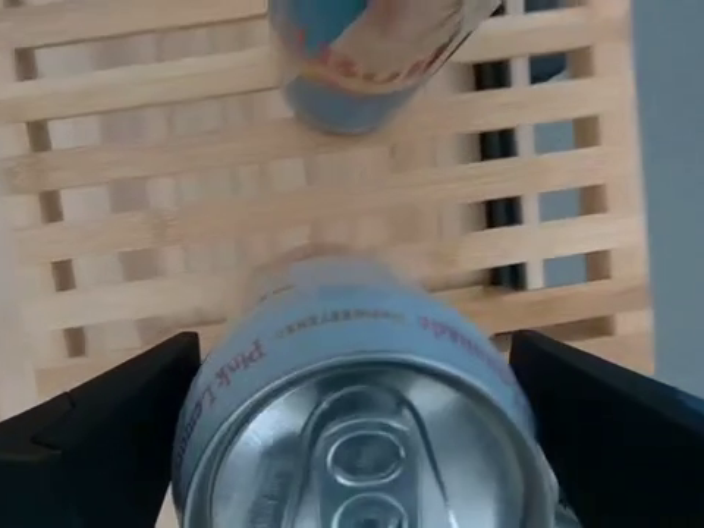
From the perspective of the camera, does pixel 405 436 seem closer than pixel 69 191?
Yes

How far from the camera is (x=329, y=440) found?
7.3 cm

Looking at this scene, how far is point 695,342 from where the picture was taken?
1326 mm

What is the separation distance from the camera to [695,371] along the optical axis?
52.34 inches

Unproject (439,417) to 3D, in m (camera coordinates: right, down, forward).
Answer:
(0.014, 0.025, 0.077)

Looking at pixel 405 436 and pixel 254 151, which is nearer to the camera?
pixel 405 436

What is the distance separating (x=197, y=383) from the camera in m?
0.081

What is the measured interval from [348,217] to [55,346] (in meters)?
0.125

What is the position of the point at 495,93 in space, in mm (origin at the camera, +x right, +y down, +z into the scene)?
(56, -67, 192)

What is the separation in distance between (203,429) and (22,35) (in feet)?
0.583

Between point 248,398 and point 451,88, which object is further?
point 451,88

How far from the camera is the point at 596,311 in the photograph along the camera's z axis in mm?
206

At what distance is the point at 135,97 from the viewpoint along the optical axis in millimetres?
174

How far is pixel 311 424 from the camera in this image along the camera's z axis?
0.073 meters

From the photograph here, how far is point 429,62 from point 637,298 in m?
0.156

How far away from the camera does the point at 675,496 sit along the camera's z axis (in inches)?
2.66

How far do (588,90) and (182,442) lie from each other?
0.654ft

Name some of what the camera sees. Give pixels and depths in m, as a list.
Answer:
- pink can (355,418): 0.073 m
